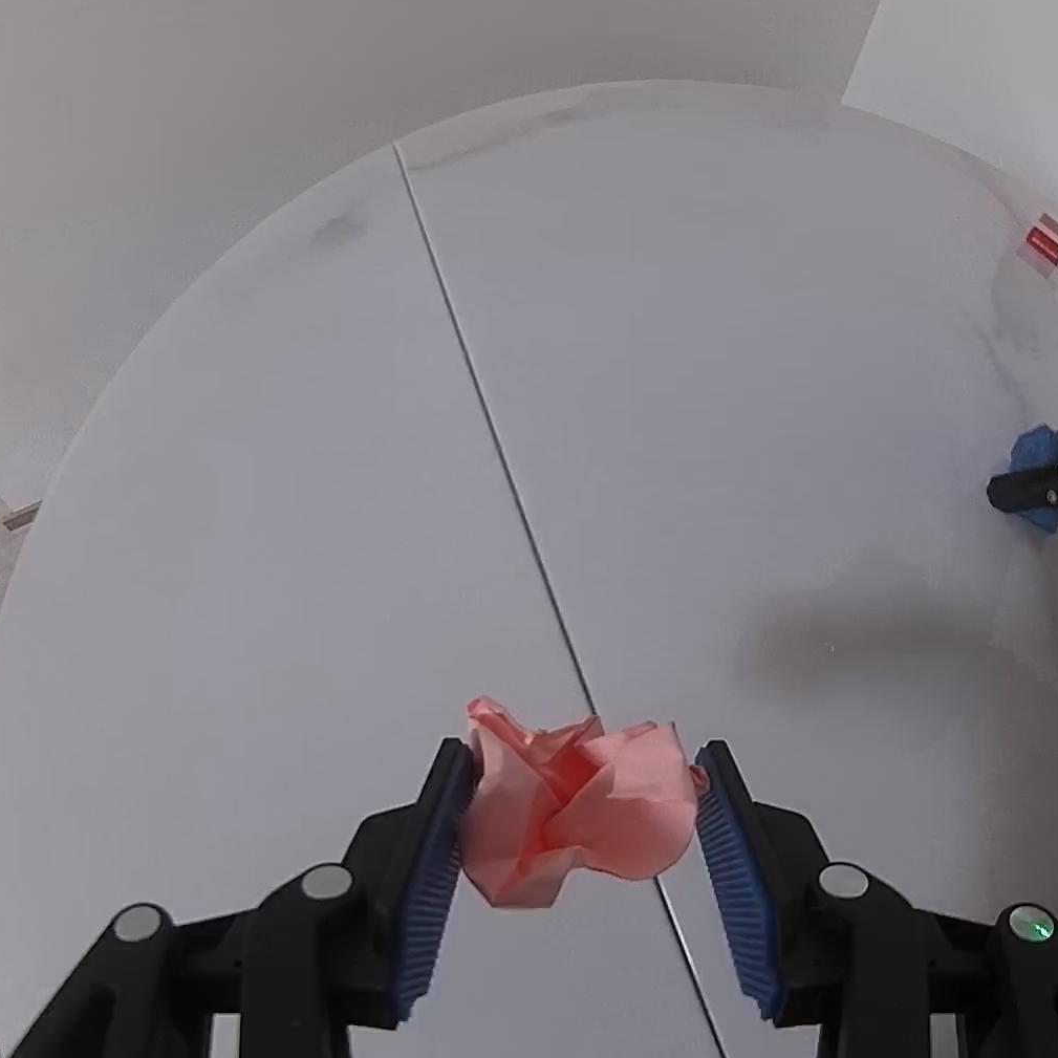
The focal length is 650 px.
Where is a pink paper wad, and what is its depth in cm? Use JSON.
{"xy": [560, 799], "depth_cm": 10.5}
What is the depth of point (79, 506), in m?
0.209
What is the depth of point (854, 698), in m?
0.219
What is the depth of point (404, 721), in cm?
19.5
